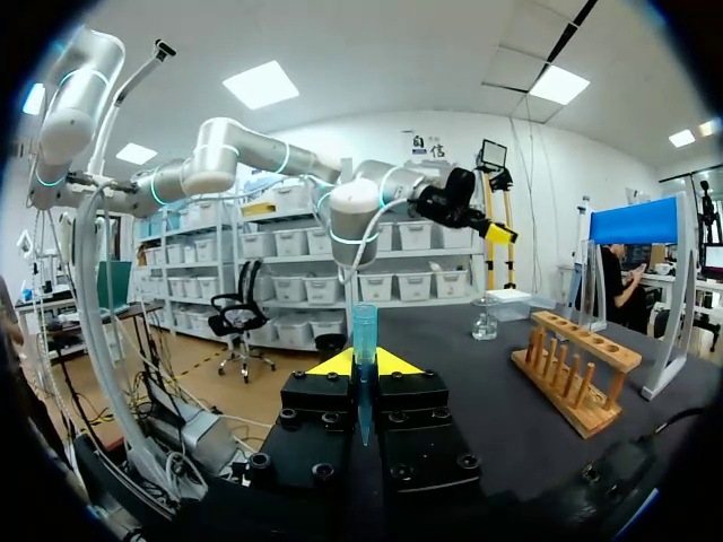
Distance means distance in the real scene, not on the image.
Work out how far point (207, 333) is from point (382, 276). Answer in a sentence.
The distance is about 2.15m.
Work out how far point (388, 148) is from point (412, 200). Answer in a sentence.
The distance is about 2.32m.
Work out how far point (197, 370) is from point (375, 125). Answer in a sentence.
The distance is about 3.16m.
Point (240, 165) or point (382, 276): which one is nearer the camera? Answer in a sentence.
Point (382, 276) is nearer.
